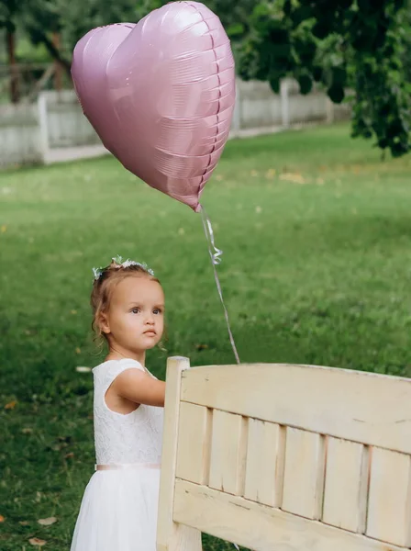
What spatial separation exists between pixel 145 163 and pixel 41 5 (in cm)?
2072

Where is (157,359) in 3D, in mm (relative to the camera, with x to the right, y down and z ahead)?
(-289, 503, 6680)

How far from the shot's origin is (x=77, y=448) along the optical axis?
17.1 ft

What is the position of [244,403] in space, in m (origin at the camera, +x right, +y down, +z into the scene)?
(0.07, 0.25, 2.14)

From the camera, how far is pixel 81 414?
18.8 feet

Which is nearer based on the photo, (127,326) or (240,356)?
(127,326)

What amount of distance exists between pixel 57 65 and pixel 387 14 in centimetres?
2247

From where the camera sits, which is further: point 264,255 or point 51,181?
point 51,181

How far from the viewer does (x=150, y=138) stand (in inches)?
127

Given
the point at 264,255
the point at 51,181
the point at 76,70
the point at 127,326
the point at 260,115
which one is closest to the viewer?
the point at 127,326

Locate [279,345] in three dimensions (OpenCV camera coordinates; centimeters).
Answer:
(46, 44, 700)

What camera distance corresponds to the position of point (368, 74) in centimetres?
898

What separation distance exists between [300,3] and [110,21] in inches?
792

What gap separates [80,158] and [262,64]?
1513cm

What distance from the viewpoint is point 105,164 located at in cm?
2048

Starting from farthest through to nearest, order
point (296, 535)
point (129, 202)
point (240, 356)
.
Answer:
point (129, 202), point (240, 356), point (296, 535)

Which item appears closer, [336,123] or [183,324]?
[183,324]

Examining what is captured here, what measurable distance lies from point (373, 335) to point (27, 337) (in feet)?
7.45

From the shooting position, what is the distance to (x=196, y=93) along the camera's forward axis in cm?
318

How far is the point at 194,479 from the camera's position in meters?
2.23

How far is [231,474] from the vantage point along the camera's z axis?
217 cm

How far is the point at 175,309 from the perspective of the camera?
812 centimetres

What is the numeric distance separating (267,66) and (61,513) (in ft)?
13.0
